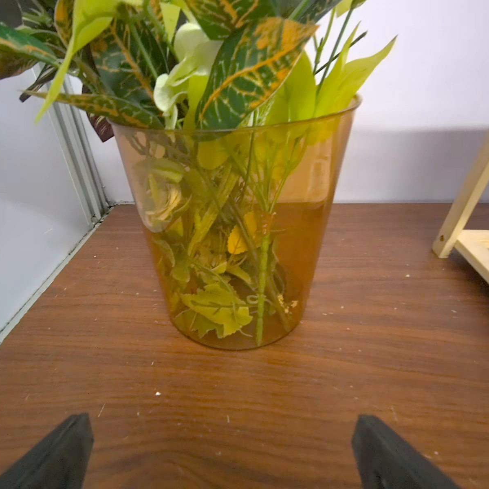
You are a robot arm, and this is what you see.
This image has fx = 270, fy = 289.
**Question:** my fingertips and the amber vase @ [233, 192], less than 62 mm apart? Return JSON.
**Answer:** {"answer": false}

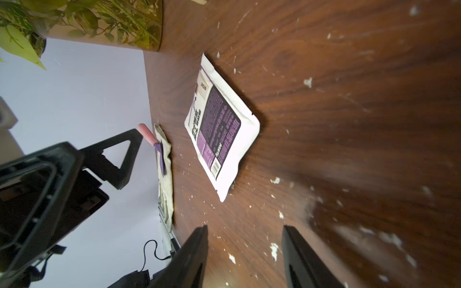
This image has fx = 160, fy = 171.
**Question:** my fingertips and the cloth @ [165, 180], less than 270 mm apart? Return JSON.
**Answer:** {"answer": false}

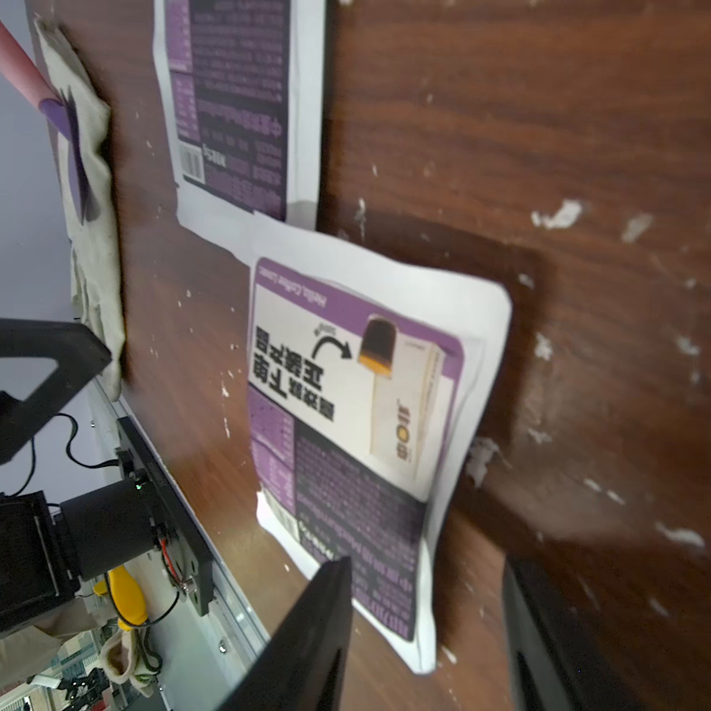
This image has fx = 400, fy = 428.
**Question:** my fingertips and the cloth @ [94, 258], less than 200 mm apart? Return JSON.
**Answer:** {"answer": false}

